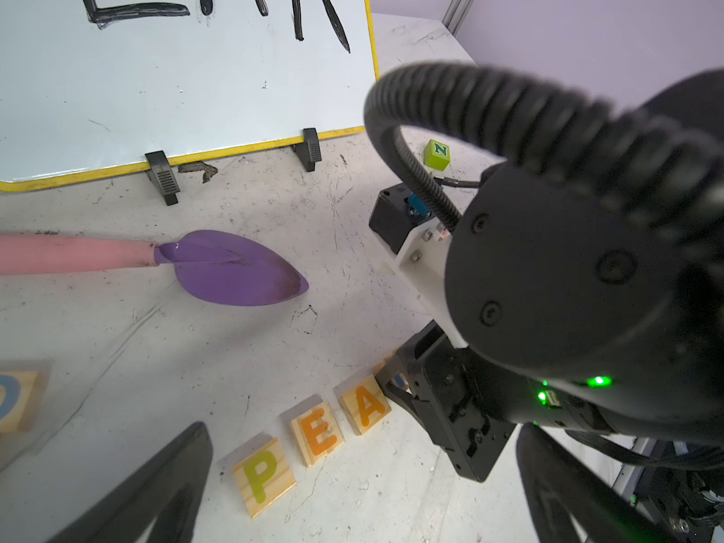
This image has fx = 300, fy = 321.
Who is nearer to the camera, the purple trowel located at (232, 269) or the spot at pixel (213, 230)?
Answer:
the purple trowel located at (232, 269)
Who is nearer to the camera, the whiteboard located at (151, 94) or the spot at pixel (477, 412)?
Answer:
the spot at pixel (477, 412)
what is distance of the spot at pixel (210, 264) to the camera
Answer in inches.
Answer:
about 8.8in
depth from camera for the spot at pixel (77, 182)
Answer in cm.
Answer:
about 22.8cm
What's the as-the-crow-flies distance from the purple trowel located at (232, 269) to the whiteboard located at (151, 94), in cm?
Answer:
about 14.5cm
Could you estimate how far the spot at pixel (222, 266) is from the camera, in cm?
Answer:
about 22.8cm
